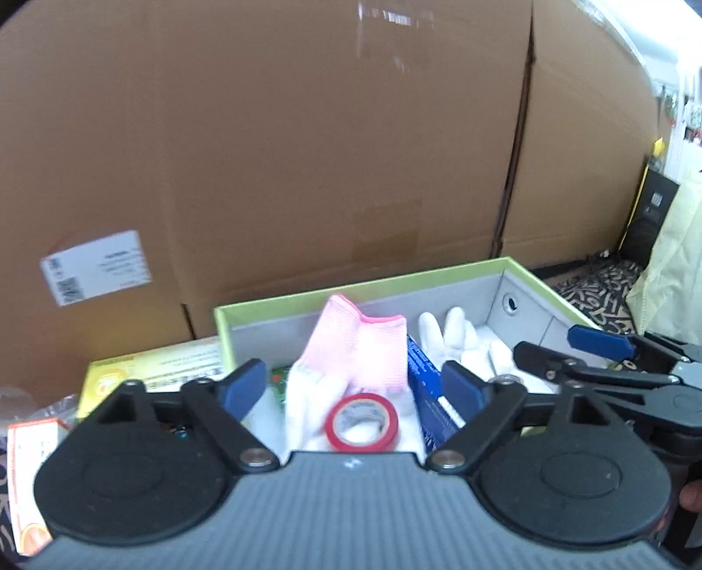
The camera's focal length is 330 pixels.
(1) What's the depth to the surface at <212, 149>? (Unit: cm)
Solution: ~17.6 centimetres
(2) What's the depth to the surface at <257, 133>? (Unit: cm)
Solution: ~18.4 centimetres
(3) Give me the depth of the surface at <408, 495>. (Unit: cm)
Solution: ~5.0 centimetres
